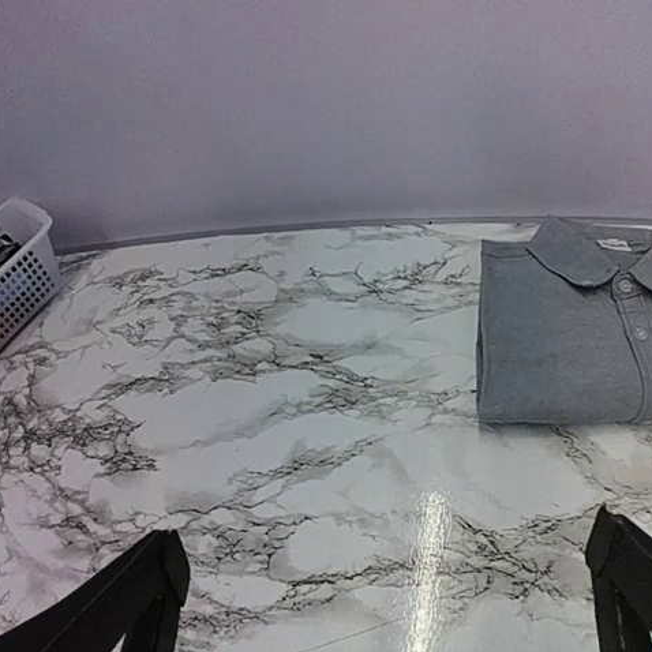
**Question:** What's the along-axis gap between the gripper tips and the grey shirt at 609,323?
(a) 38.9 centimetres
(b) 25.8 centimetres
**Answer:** (b) 25.8 centimetres

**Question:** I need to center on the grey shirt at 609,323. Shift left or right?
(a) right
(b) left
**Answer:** (a) right

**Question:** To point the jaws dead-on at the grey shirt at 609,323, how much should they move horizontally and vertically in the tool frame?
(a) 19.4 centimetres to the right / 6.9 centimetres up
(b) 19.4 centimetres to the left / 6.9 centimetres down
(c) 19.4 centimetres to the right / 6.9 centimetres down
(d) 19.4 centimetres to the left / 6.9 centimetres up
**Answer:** (c) 19.4 centimetres to the right / 6.9 centimetres down

